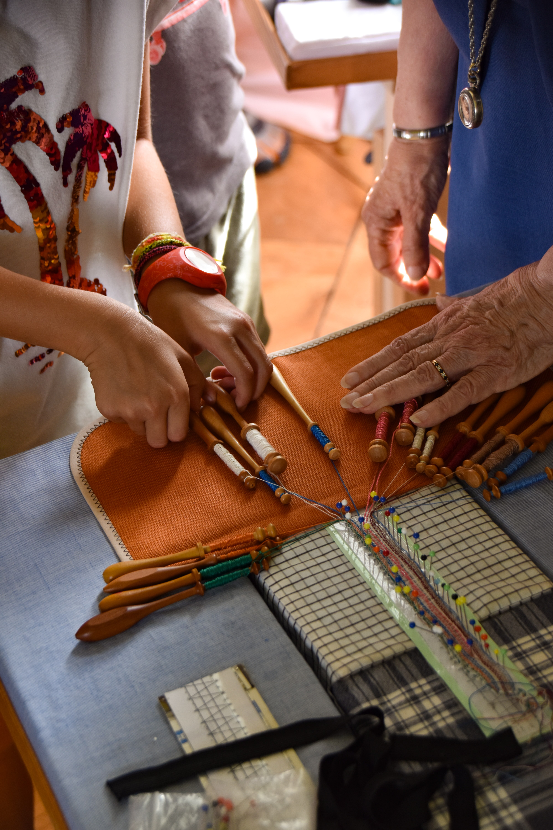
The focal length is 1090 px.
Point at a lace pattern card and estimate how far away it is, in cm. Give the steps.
Location: (224, 720)
Edges: (174, 689), (302, 768)
Size in pixels = sqrt((302 - 174)**2 + (768 - 689)**2) = 150 px
True size ~ 9.7 cm
Depth = focal length * true size / size in pixels = 1090 * 9.7 / 150 = 70.5 cm
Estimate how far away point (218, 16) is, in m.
1.136
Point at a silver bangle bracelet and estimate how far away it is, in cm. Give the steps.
Location: (423, 132)
Edges: (393, 134), (453, 128)
Size in pixels = sqrt((453 - 393)**2 + (134 - 128)**2) = 60 px
True size ~ 6.0 cm
Depth = focal length * true size / size in pixels = 1090 * 6.0 / 60 = 109.0 cm
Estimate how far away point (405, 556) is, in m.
0.786
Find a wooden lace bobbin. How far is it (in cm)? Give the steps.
Location: (164, 563)
Edges: (106, 584), (277, 533)
Size in pixels = sqrt((277 - 106)**2 + (584 - 533)**2) = 178 px
True size ~ 12.7 cm
Depth = focal length * true size / size in pixels = 1090 * 12.7 / 178 = 77.8 cm
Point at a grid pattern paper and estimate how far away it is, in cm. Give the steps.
Location: (222, 721)
Edges: (197, 680), (255, 775)
Size in pixels = sqrt((255 - 197)**2 + (775 - 680)**2) = 111 px
True size ~ 7.2 cm
Depth = focal length * true size / size in pixels = 1090 * 7.2 / 111 = 70.7 cm
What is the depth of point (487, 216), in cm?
101.2
